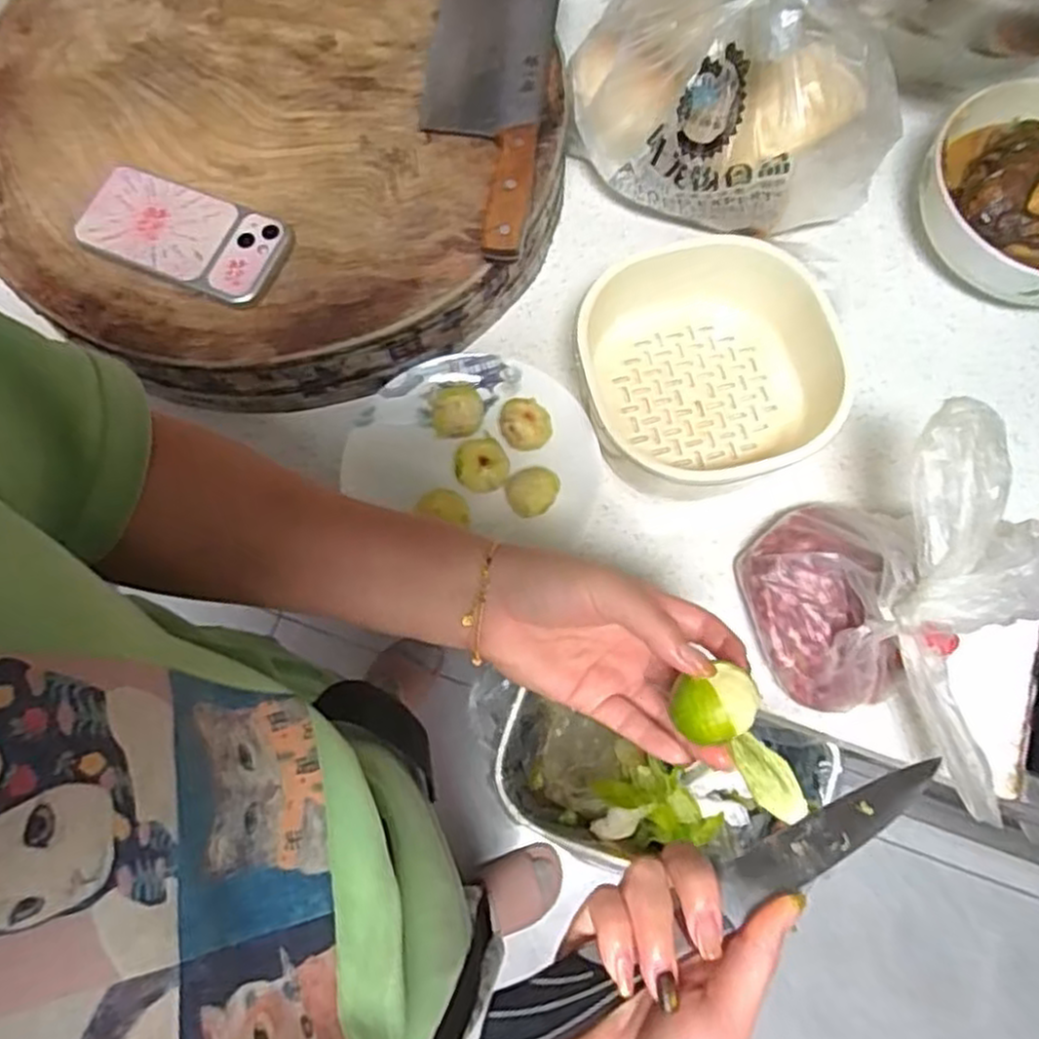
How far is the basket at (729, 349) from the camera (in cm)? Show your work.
Edges: (578, 364), (848, 364)
True span parallel to the image plane: about 19.9 cm
Apparent span = 848 - 578 = 270 px
Focal length: about 740 px
Distance = focal length * true span / apparent span = 740 * 19.9 / 270 = 54.5 cm
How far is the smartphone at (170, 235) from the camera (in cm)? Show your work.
Edges: (91, 200), (279, 270)
True span parallel to the image plane: about 14.6 cm
Apparent span = sqrt((279 - 91)^2 + (270 - 200)^2) = 201 px
Distance = focal length * true span / apparent span = 740 * 14.6 / 201 = 53.8 cm
